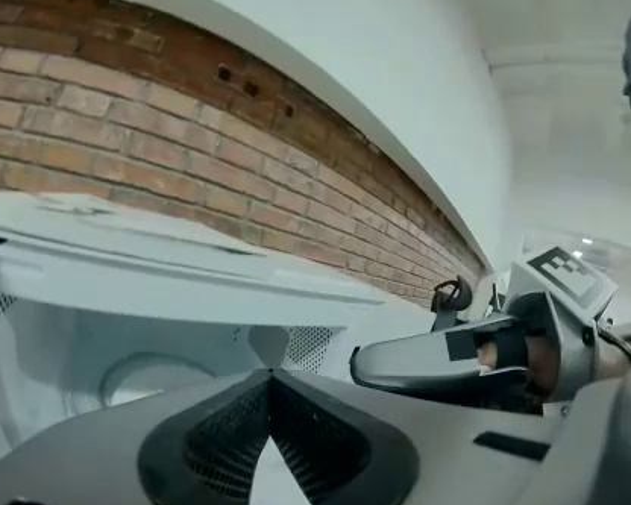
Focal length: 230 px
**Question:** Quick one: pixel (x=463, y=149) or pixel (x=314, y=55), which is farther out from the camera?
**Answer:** Pixel (x=463, y=149).

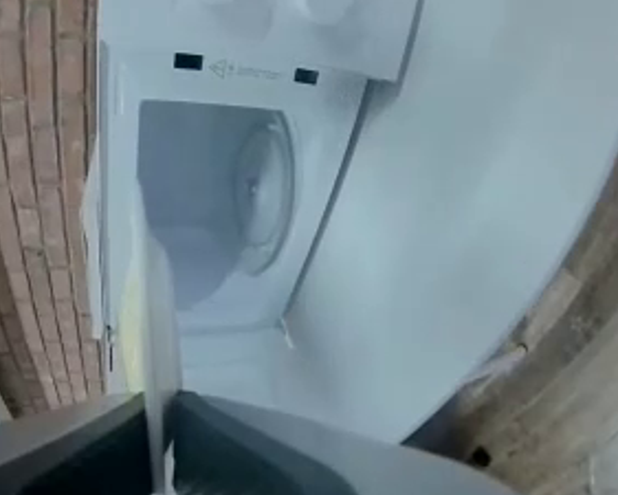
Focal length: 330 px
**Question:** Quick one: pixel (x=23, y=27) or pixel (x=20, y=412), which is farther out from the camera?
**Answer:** Pixel (x=20, y=412).

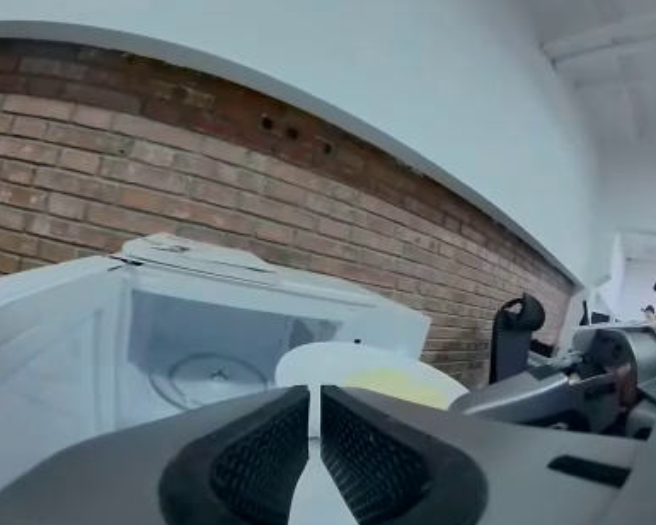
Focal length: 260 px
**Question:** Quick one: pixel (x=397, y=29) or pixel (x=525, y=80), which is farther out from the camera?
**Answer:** Pixel (x=525, y=80).

